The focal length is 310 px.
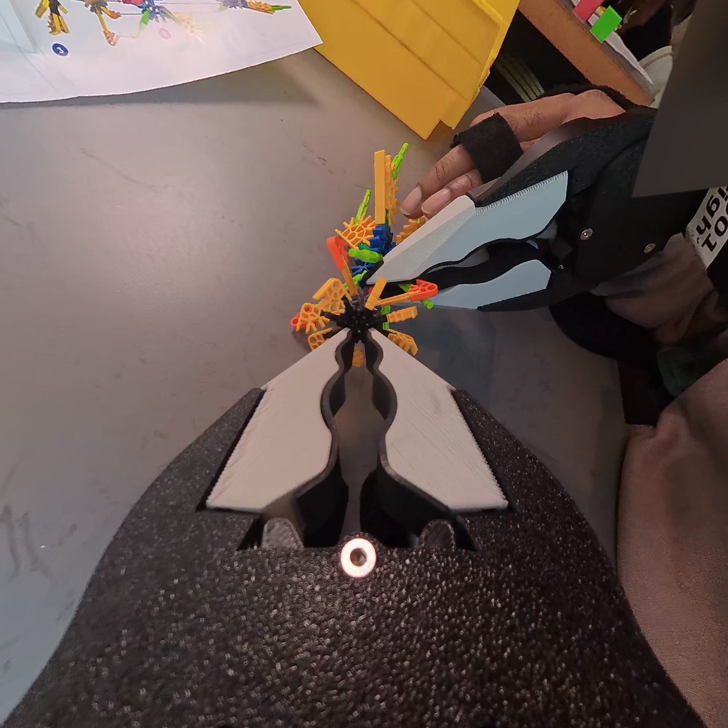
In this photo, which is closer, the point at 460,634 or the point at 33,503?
the point at 460,634

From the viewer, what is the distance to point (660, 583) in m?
0.197

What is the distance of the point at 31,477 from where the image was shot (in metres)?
0.108

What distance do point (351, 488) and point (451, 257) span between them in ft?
0.420

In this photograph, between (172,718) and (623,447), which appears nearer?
(172,718)

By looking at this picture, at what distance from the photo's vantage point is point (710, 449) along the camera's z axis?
0.709 ft

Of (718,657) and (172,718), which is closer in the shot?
(172,718)

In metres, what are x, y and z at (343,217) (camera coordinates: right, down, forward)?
(-0.016, -0.111, 0.231)

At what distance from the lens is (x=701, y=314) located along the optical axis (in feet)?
0.908

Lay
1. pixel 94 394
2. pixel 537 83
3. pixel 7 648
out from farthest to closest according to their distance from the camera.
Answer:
pixel 537 83 → pixel 94 394 → pixel 7 648

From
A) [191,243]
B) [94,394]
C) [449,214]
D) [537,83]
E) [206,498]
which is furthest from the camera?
[537,83]

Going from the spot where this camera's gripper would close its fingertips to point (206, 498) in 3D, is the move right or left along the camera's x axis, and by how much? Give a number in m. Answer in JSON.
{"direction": "left", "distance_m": 0.034}

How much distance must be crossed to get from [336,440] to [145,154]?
0.691ft

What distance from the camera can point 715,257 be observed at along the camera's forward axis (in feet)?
0.436

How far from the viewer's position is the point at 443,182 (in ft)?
0.536

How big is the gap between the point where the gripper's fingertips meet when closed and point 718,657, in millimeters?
258

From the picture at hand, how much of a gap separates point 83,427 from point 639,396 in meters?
0.437

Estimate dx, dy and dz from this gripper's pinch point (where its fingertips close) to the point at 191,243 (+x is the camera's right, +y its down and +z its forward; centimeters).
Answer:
(-9.5, -5.2, 1.6)

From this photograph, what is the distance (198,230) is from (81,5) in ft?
0.496

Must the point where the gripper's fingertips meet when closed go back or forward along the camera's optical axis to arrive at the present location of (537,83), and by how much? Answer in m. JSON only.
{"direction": "forward", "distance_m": 0.561}

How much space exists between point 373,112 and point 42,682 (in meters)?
0.405

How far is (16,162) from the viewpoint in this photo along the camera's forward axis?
0.146 meters

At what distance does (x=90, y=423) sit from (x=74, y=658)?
0.340 ft

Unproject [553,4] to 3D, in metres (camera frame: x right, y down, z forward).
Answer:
(0.248, -0.473, 0.401)

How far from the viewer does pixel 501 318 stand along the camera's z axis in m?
0.266

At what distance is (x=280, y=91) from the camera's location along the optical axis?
0.256m

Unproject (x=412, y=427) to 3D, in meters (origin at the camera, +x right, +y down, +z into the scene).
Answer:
(0.013, 0.017, 0.083)
